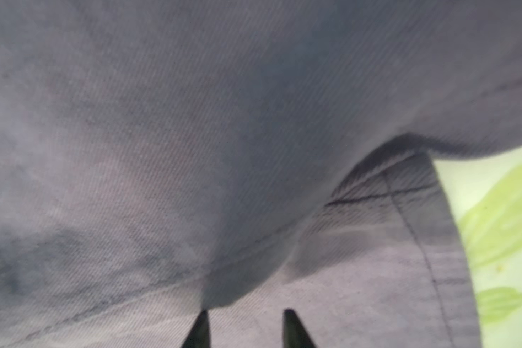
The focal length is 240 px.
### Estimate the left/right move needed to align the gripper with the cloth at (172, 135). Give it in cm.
left: 2.3

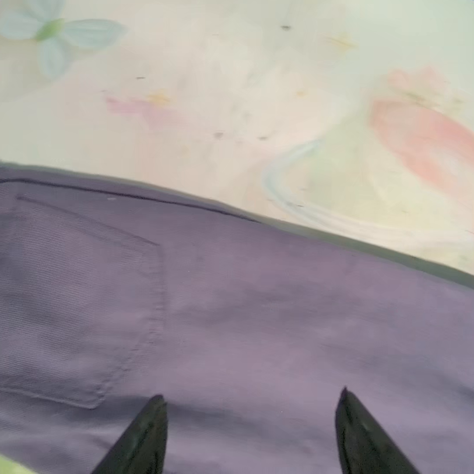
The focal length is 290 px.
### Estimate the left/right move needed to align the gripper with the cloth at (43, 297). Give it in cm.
left: 16.3

